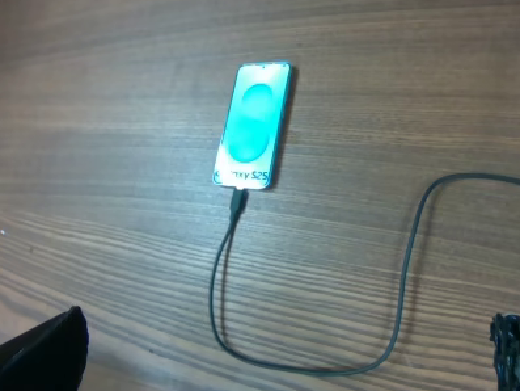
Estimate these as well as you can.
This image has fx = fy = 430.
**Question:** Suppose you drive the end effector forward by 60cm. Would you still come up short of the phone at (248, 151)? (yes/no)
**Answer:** No

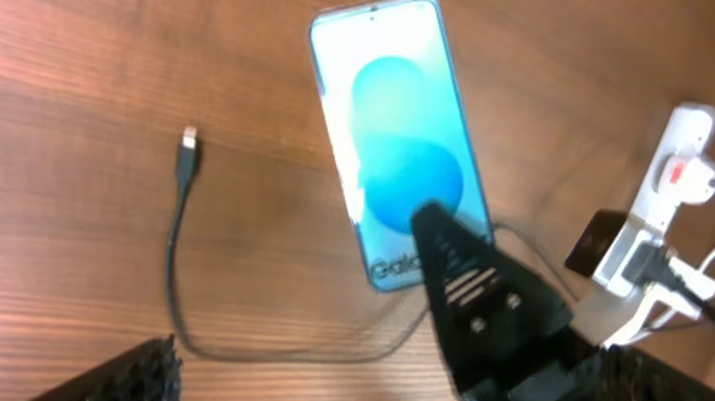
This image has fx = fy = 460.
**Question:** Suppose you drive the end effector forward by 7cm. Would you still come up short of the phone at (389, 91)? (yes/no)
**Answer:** Yes

